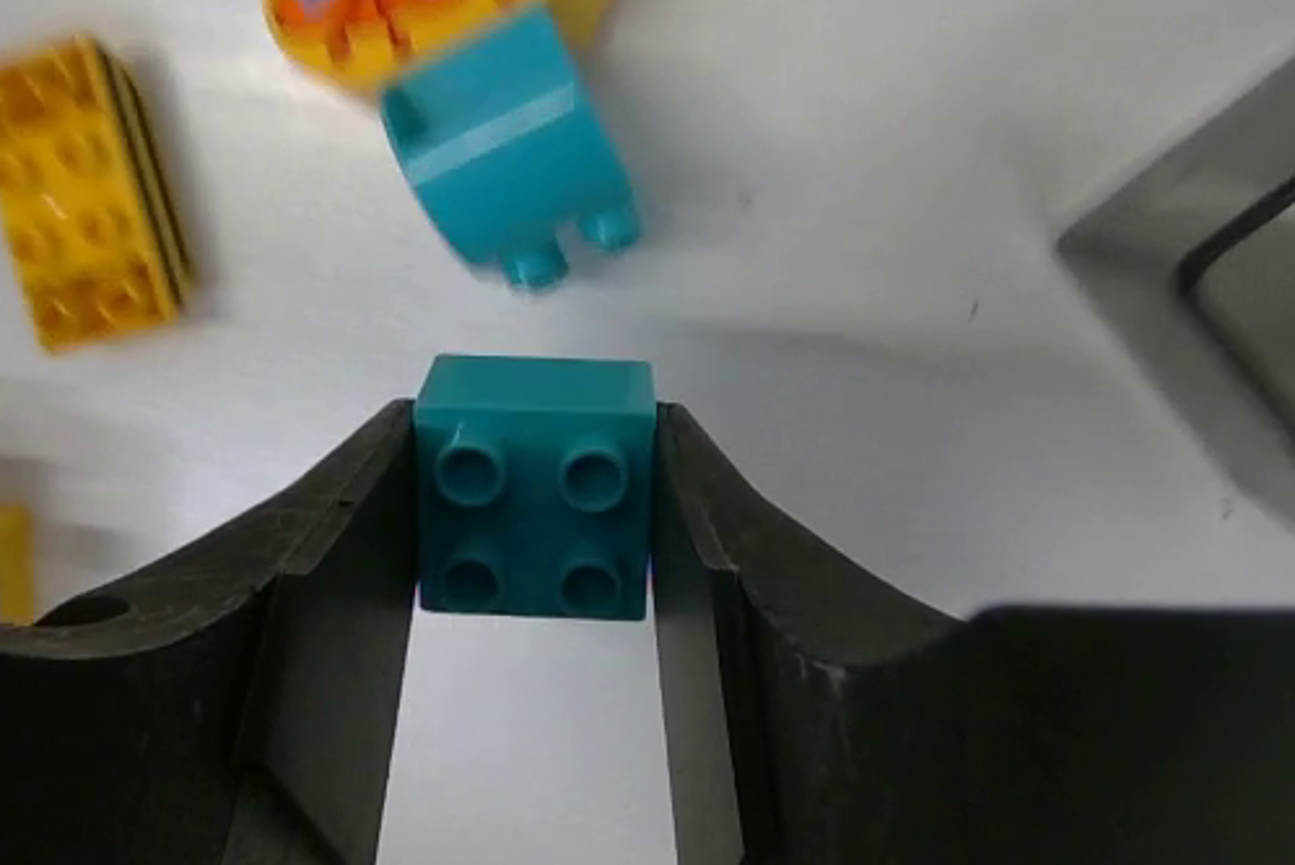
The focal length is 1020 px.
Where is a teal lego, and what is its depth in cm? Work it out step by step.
Pixel: (533, 448)
Opposite edges: (528, 614), (537, 359)
Span in pixels = √((537 - 528)² + (614 - 359)²) = 255 px
True span ≈ 3.5 cm
Depth = focal length × true span / span in pixels = 1020 × 3.5 / 255 = 14.0 cm
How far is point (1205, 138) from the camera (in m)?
0.205
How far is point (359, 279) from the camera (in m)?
0.229
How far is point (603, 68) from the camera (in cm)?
21.7
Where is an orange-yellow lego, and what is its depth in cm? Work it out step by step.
Pixel: (60, 123)
Opposite edges: (36, 52), (123, 333)
Span in pixels = √((123 - 36)² + (333 - 52)²) = 294 px
True span ≈ 6.0 cm
Depth = focal length × true span / span in pixels = 1020 × 6.0 / 294 = 20.8 cm
